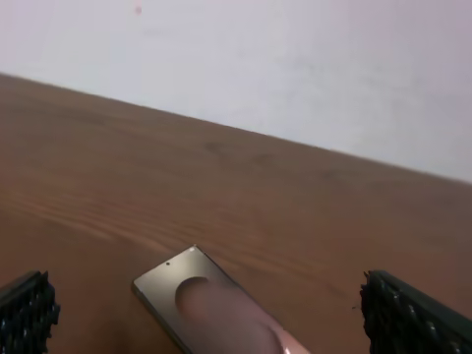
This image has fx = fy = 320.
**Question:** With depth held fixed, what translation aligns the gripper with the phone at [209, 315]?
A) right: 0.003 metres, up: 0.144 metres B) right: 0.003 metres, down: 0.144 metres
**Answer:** B

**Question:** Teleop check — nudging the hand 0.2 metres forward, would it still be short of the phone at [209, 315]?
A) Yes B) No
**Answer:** B

